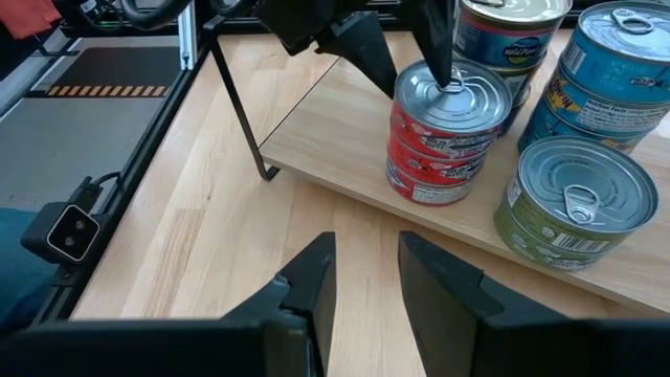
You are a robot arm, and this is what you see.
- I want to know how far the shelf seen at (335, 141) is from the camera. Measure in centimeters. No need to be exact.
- The depth is 36 cm.
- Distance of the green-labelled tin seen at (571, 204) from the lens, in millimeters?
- It's roughly 226 mm from the lens.
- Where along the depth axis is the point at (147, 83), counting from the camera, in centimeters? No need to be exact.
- I'd estimate 172 cm.
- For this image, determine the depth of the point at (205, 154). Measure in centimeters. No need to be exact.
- 43 cm, roughly.
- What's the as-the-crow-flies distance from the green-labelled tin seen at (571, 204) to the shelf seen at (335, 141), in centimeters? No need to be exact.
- About 22 cm apart.
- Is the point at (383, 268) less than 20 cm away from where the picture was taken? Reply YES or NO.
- NO
